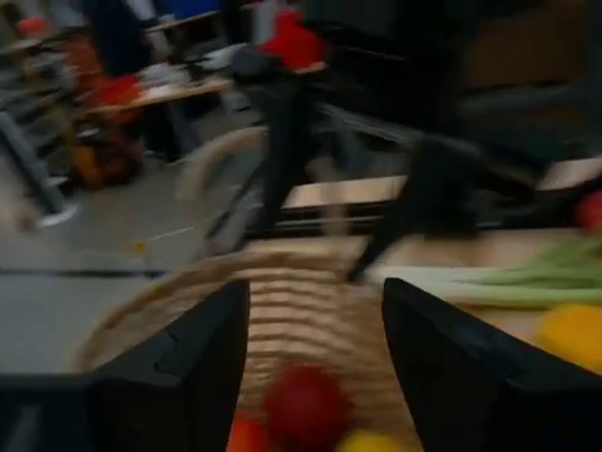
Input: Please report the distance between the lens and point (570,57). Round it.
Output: Roughly 186 cm from the viewpoint.
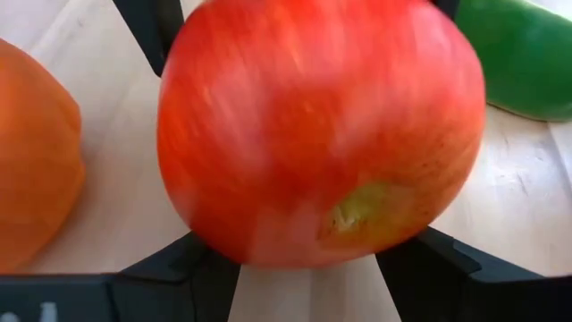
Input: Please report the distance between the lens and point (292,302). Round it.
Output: Roughly 12 cm from the viewpoint.
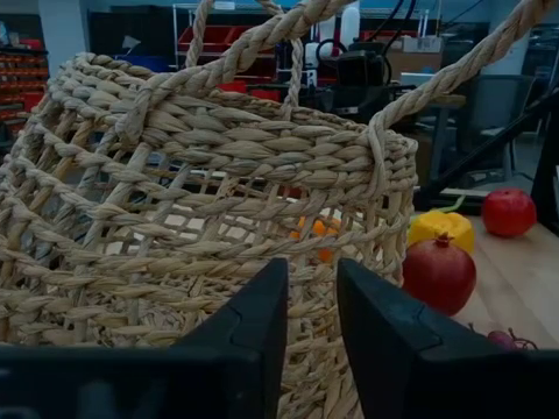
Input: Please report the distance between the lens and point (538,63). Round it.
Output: Roughly 359 cm from the viewpoint.
